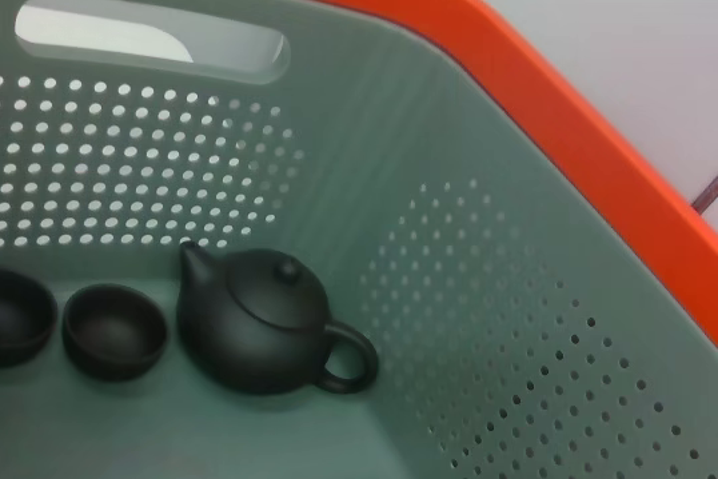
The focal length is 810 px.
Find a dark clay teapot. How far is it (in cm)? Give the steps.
Position in the image: (263, 323)
Edge pixels: (178, 316), (343, 326)
Apparent size = √((343 - 178)² + (326 - 316)²) = 165 px
Actual size ≈ 8.1 cm
Depth = focal length × actual size / apparent size = 810 × 8.1 / 165 = 39.8 cm
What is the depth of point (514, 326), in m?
0.344
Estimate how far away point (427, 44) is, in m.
0.351
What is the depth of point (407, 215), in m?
0.387
